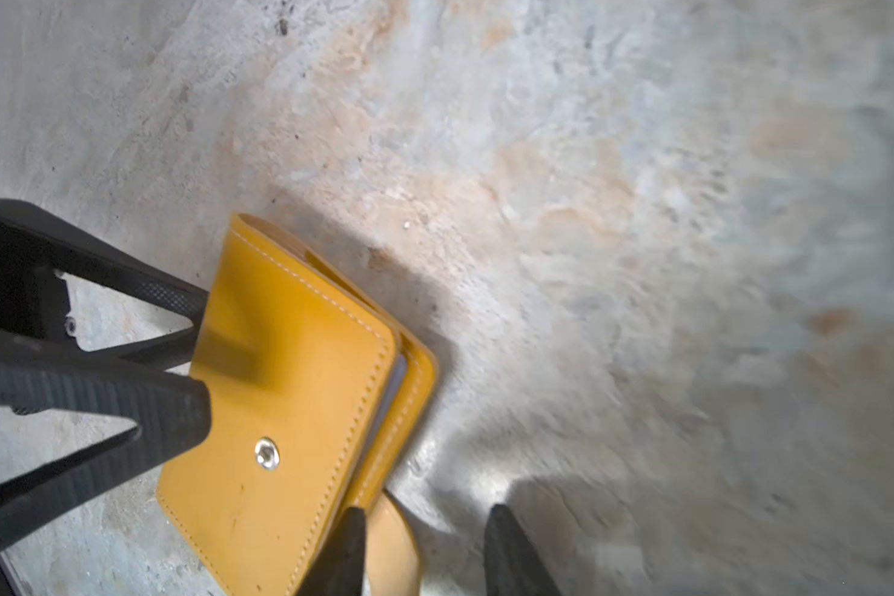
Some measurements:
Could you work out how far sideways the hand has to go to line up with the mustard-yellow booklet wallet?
Left 2.7 centimeters
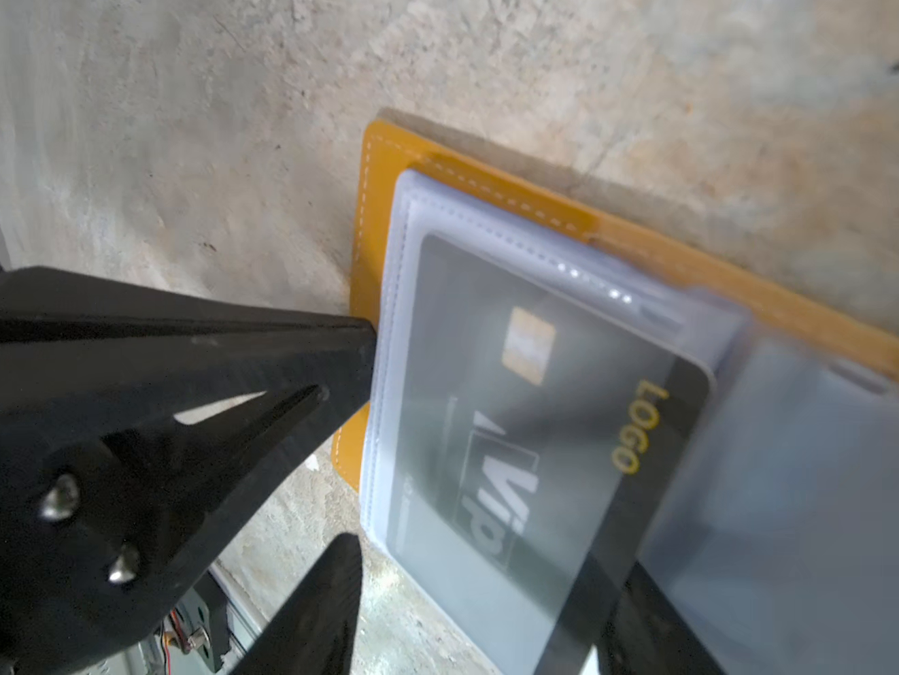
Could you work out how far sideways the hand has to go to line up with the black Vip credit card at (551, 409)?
Right 1.4 centimeters
